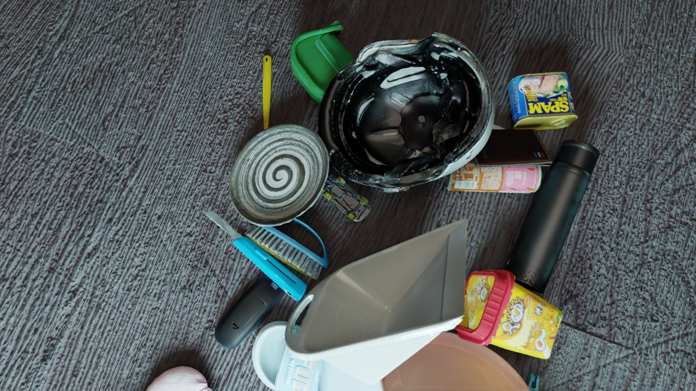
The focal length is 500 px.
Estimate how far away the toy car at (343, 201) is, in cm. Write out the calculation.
Opposite edges: (326, 181), (366, 216)
Physical span parallel to the image plane ≈ 8.8 cm
Span in pixels = sqrt((366 - 326)^2 + (216 - 181)^2) = 53 px
Depth = focal length * physical span / span in pixels = 500 * 8.8 / 53 = 83.0 cm
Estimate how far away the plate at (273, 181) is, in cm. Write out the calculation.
Opposite edges: (279, 125), (279, 225)
Physical span parallel to the image plane ≈ 16.2 cm
Span in pixels = 225 - 125 = 100 px
Depth = focal length * physical span / span in pixels = 500 * 16.2 / 100 = 81.0 cm
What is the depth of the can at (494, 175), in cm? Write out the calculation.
Opposite edges: (449, 176), (541, 179)
Physical span parallel to the image plane ≈ 15.3 cm
Span in pixels = sqrt((541 - 449)^2 + (179 - 176)^2) = 92 px
Depth = focal length * physical span / span in pixels = 500 * 15.3 / 92 = 83.2 cm
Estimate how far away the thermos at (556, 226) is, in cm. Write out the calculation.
Opposite edges: (580, 142), (521, 285)
Physical span parallel to the image plane ≈ 24.9 cm
Span in pixels = sqrt((580 - 521)^2 + (285 - 142)^2) = 155 px
Depth = focal length * physical span / span in pixels = 500 * 24.9 / 155 = 80.3 cm
